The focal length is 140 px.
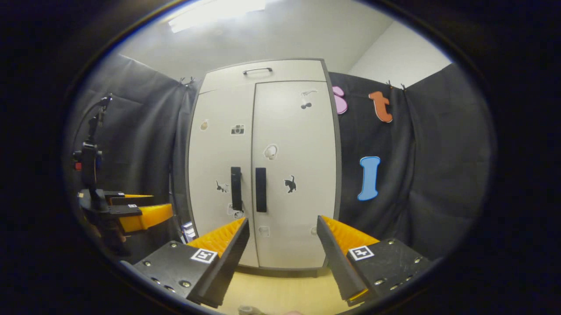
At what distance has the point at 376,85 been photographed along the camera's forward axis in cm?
74.2

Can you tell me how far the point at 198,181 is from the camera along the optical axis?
428 mm

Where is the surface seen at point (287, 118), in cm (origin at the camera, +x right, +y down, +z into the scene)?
(2.0, -15.2, 42.0)

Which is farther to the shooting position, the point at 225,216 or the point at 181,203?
the point at 181,203

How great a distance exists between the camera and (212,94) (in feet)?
1.488

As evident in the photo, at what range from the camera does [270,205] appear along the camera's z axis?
0.409 m

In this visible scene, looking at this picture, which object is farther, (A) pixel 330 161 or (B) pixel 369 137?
(B) pixel 369 137

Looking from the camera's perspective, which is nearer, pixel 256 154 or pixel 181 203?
pixel 256 154

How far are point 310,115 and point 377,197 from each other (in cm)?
76.9

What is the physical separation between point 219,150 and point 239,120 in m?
0.133

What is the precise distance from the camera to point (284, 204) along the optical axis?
406 mm

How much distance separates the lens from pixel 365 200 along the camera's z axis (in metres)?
0.750

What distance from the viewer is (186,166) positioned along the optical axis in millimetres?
430

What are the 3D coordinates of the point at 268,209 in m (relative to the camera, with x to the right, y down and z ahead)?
(-0.039, 0.171, 0.409)

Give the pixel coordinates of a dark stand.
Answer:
(90, 153)

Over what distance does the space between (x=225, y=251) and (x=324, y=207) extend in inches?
14.60

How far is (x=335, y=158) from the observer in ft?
1.310

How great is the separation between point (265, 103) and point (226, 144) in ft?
0.666
